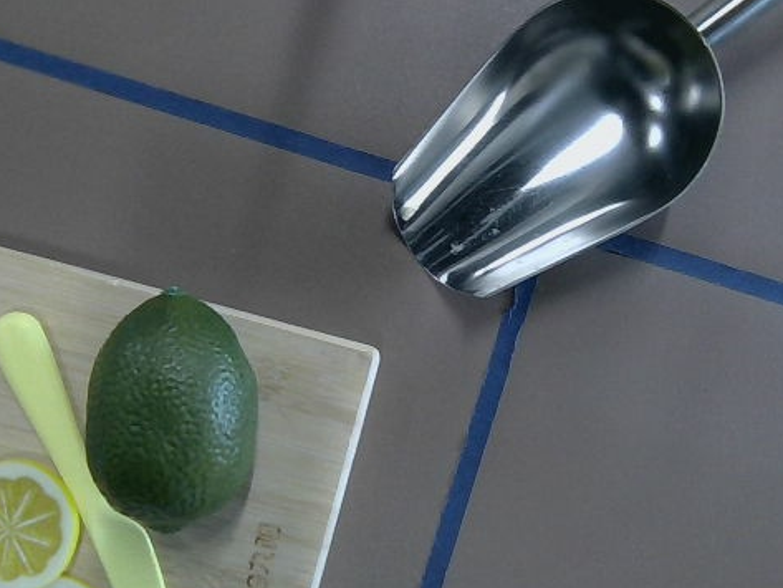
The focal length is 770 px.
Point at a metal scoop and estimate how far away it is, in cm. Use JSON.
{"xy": [586, 125], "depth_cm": 33.2}
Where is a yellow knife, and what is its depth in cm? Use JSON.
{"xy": [24, 351], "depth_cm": 33.1}
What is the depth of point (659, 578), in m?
0.357
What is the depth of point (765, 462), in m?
0.359
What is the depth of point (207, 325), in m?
0.297
